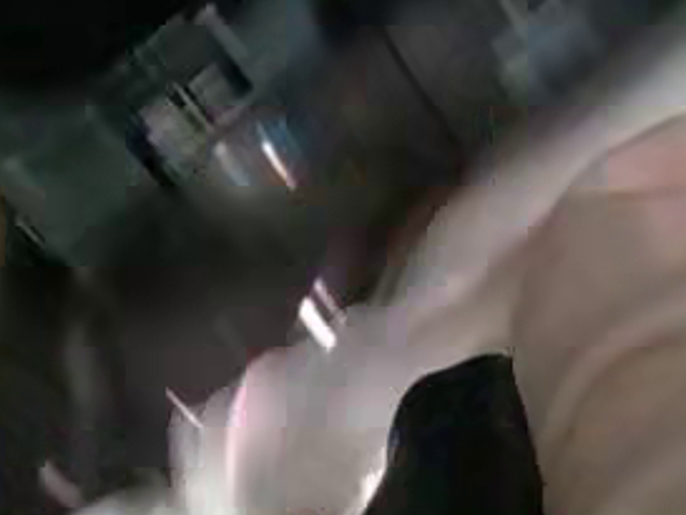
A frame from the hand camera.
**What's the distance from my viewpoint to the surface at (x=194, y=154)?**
334mm

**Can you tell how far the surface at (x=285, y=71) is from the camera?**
329mm

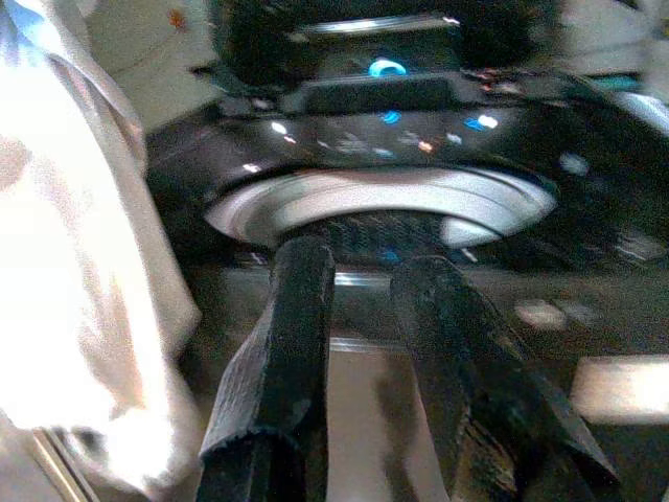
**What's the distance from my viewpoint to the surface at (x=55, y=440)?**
434mm

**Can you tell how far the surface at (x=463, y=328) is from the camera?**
68mm

